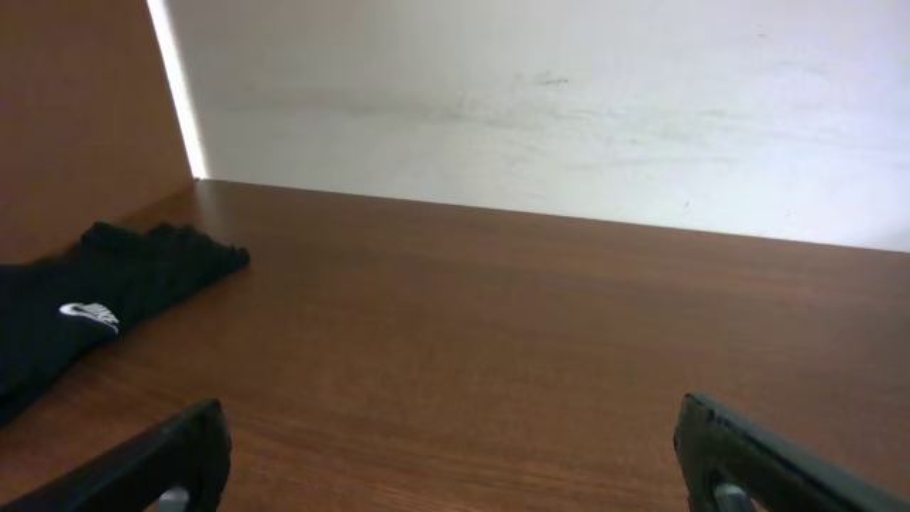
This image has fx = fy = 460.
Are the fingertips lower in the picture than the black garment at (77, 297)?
Yes.

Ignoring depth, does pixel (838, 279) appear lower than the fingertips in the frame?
No.

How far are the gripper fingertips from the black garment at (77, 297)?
0.426 meters in a straight line.

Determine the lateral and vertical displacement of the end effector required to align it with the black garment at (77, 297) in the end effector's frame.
You'd move 0.316 meters to the left and 0.126 meters down.

